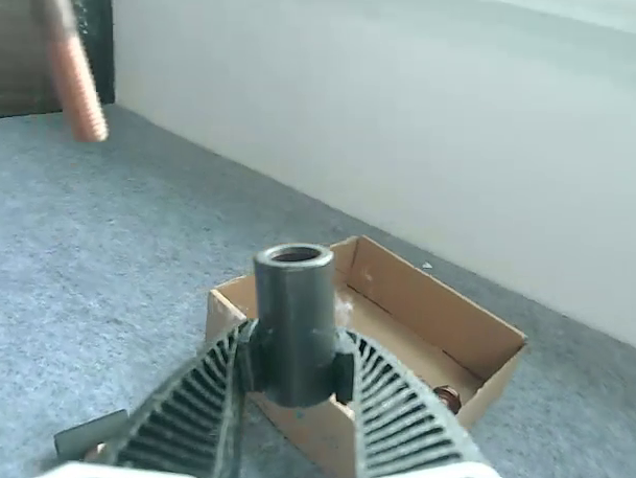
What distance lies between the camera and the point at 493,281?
474mm

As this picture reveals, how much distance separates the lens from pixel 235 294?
312mm

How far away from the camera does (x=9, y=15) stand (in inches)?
22.80

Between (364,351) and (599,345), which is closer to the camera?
(364,351)

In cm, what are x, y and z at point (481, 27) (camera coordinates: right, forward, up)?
(14.4, 41.4, 18.5)

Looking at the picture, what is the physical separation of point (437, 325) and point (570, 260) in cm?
16.6

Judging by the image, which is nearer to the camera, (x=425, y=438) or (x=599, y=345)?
(x=425, y=438)

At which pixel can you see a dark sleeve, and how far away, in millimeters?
[293,318], 103 millimeters

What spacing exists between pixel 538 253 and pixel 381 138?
19.4cm

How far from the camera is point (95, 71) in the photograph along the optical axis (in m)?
0.690

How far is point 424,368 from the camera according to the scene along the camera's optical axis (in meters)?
0.340

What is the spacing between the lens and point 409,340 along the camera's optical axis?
1.197 ft

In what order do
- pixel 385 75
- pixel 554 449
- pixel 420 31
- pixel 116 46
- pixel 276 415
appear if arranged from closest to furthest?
pixel 276 415, pixel 554 449, pixel 420 31, pixel 385 75, pixel 116 46

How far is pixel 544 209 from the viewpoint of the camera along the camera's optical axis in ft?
1.410

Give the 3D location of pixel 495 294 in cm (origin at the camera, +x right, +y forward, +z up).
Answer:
(17.2, 45.3, -5.4)

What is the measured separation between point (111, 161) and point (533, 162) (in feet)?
1.493

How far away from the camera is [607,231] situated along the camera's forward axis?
0.407 meters

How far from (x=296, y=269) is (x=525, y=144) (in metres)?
0.387
